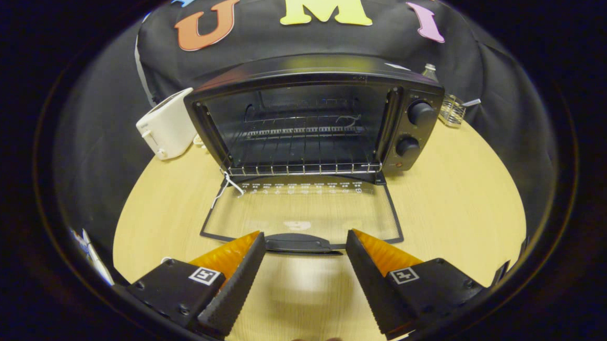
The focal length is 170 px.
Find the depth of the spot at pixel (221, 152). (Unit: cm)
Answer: roughly 26.2 cm
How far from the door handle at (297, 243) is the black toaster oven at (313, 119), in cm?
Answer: roughly 27.3 cm
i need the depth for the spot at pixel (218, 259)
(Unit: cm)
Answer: roughly 8.9 cm
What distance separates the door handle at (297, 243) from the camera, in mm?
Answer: roughly 170 mm
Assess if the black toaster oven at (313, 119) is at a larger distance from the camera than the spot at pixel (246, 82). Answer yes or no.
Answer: yes
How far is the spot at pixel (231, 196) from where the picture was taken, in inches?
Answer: roughly 10.8 in
